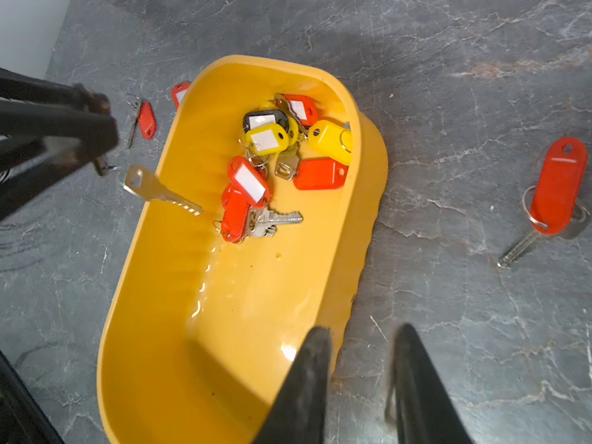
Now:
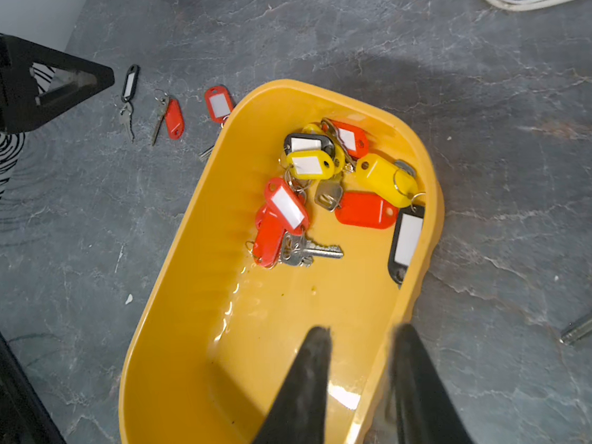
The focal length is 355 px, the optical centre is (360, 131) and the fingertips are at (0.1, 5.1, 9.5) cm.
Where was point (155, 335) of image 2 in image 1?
[127, 320]
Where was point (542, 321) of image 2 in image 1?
[481, 250]
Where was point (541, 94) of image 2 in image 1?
[469, 41]
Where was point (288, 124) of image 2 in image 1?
[243, 104]
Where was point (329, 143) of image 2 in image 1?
[282, 116]
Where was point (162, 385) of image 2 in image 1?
[139, 363]
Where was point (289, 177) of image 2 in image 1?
[249, 154]
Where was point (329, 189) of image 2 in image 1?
[286, 160]
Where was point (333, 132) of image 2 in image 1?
[285, 105]
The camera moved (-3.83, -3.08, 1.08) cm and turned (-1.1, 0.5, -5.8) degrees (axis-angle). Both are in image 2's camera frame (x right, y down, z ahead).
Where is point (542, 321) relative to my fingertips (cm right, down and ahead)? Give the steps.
In image 1: (481, 250)
Lens distortion: small
With the camera's turn undone = (481, 250) rotated by (1.1, -0.5, 5.8) degrees = (465, 253)
Shift in x = 465 - 542 = -77 px
Pixels from centre = 465 - 360 = 105 px
Depth = (focal length * move right - pixels from centre * move ahead) / shift = (355 * (-3.83) - 105 * 1.08) / (-77) = (-1359.65 - 113.4) / (-77) = -1473.05 / (-77) = 19.1 cm
Right of the camera: about 9.8 cm
Down from the camera: about 9.6 cm
Offset = (right, down, depth) - fingertips = (9.8, 9.6, 19.1) - (0.1, 5.1, 9.5) = (9.7, 4.5, 9.6) cm
Between the fingers? no
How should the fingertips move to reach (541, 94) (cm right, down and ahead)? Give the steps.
In image 1: (469, 41)
Lens distortion: small
With the camera's turn undone = (469, 41) rotated by (1.1, -0.5, 5.8) degrees = (475, 45)
Shift in x = 475 - 541 = -66 px
Pixels from centre = 475 - 360 = 115 px
Depth = (focal length * move right - pixels from centre * move ahead) / shift = (355 * (-3.83) - 115 * 1.08) / (-66) = (-1359.65 - 124.2) / (-66) = -1483.85 / (-66) = 22.5 cm
Right of the camera = (x - centre x) * depth / focal length = (541 - 360) * 22.5 / 355 = 11.5 cm
Down from the camera = (y - centre y) * depth / focal length = (94 - 131) * 22.5 / 355 = -2.3 cm
Offset = (right, down, depth) - fingertips = (11.5, -2.3, 22.5) - (0.1, 5.1, 9.5) = (11.4, -7.4, 13.0) cm
Between the fingers? no
